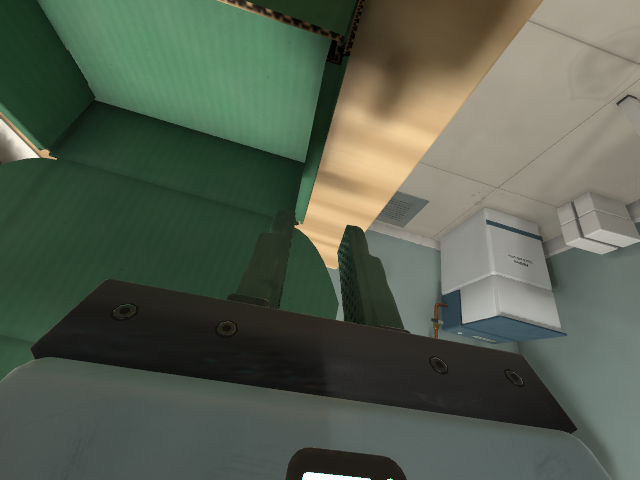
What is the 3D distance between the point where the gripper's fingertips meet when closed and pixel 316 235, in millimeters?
236

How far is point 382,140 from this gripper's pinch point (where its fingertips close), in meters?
0.121

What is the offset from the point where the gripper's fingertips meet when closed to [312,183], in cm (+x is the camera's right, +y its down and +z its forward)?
(-0.4, -3.5, 2.9)

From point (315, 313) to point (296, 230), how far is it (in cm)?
7.3

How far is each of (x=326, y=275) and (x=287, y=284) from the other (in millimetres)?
34

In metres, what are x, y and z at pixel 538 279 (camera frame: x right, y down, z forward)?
(1.090, 0.197, 1.307)

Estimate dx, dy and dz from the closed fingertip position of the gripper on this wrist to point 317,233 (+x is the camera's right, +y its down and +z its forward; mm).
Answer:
(-2, -5, 231)

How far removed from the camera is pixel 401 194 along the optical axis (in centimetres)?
152.2

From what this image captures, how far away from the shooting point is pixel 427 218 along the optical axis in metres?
1.671

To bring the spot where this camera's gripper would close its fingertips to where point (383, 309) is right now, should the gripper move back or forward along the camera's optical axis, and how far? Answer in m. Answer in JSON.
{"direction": "back", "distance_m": 0.059}

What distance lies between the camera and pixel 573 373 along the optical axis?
130.5 cm

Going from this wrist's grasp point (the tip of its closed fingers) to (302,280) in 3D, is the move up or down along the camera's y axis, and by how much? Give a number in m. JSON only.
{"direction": "down", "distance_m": 0.038}

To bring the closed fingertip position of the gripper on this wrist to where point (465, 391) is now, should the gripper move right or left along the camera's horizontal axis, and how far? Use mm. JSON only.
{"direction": "right", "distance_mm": 34}

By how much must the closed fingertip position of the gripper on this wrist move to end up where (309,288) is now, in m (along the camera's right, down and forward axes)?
(-0.007, 0.044, 0.064)

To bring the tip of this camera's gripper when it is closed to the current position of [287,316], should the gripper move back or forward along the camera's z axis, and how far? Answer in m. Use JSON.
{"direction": "back", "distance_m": 0.089}

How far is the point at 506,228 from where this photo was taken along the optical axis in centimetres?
141.5

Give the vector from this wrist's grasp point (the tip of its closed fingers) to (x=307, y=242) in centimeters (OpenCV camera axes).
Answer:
(-1.0, 0.6, 7.8)

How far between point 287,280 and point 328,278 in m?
0.035

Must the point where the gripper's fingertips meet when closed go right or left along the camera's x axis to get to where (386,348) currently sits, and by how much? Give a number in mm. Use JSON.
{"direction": "right", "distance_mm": 18}

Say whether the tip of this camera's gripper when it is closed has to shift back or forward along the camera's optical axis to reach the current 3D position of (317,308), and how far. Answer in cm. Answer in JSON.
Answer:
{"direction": "forward", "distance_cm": 6.0}
